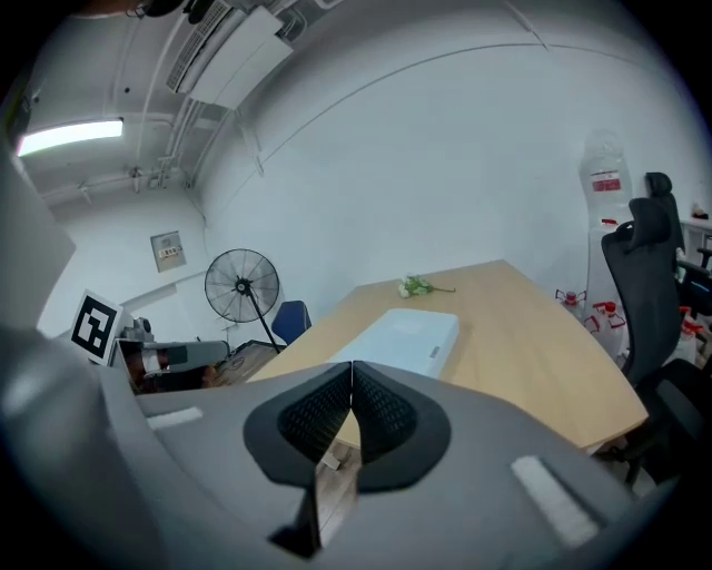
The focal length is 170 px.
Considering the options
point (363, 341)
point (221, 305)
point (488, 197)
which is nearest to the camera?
point (363, 341)

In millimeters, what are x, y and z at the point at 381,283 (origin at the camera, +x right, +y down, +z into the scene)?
(189, 21, 1130)

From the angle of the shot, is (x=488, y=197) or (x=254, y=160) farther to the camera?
(x=254, y=160)

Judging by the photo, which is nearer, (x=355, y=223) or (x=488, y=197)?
(x=488, y=197)

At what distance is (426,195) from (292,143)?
1129mm

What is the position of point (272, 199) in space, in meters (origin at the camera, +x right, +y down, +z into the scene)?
(-0.732, -0.726, 1.355)

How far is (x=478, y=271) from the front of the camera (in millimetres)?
752

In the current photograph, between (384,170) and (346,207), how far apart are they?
34.2cm

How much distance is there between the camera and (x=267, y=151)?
1221mm

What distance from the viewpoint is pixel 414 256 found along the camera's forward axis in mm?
1004

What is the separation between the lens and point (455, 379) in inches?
11.35

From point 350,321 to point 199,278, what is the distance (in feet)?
8.651

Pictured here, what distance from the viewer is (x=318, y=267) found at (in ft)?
4.467

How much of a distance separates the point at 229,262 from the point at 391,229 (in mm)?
1528

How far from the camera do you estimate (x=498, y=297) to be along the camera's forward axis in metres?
0.481

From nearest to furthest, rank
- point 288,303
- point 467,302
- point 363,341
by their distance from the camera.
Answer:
point 363,341, point 467,302, point 288,303

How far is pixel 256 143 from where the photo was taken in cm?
126.5

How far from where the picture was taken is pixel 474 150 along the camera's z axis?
65.5 cm

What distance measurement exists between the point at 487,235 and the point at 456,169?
1.313 ft

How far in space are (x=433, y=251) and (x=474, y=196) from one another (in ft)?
1.272

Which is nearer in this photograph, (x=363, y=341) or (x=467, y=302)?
(x=363, y=341)

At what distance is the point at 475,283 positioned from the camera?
646 millimetres

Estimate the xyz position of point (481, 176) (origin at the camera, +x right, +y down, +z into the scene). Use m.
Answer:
(0.687, -0.557, 0.690)
